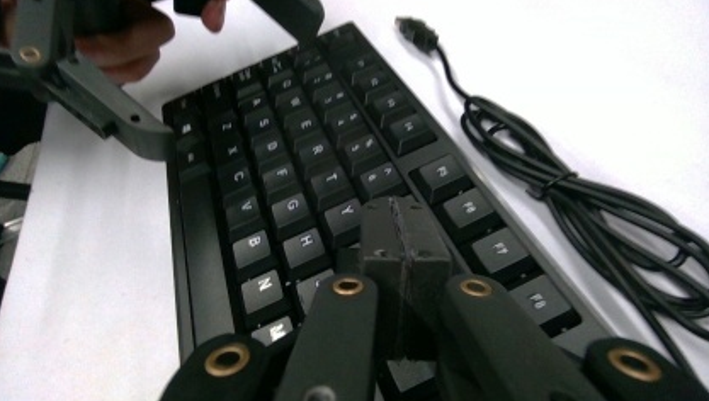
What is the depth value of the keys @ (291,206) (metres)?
The depth is 0.151 metres.
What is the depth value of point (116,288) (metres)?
The depth is 0.168 metres.
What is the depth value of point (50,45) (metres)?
The depth is 0.120 metres.
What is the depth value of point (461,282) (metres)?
The depth is 0.071 metres.
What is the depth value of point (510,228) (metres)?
The depth is 0.127 metres.
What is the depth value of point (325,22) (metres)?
The depth is 0.268 metres.
